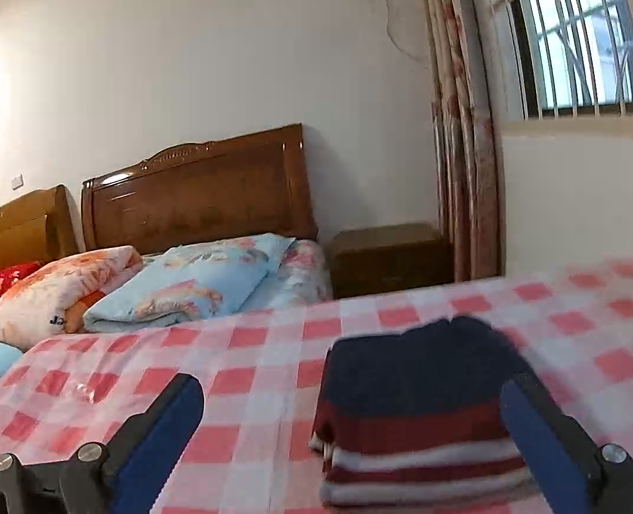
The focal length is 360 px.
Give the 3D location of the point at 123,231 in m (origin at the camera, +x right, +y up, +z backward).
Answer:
(-1.099, 0.147, -1.849)

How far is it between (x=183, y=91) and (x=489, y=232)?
1689mm

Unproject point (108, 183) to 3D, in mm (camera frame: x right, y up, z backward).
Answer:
(-1216, 426, -1826)

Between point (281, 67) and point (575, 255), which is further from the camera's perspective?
point (281, 67)

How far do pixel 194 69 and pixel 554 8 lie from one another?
170.4 centimetres

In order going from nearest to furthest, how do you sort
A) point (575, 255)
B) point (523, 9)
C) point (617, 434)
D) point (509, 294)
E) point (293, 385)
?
point (617, 434) < point (293, 385) < point (509, 294) < point (575, 255) < point (523, 9)

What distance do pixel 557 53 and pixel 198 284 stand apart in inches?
55.16

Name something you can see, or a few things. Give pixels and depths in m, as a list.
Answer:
- curtain (465,123): 1.281 m
- folded small garment (418,405): 0.254 m
- wooden headboard (200,199): 1.786 m
- nightstand (388,258): 1.554 m

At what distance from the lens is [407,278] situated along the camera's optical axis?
157.0 centimetres

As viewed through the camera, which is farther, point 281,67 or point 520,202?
point 281,67

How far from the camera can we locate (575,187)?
0.771 m

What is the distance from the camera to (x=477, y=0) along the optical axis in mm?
1105

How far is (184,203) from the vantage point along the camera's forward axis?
179.7 cm

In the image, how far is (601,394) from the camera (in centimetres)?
23.6

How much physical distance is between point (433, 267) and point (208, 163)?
3.990 feet

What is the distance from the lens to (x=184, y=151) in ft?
5.828

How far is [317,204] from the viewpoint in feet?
6.046

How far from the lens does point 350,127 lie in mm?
1717
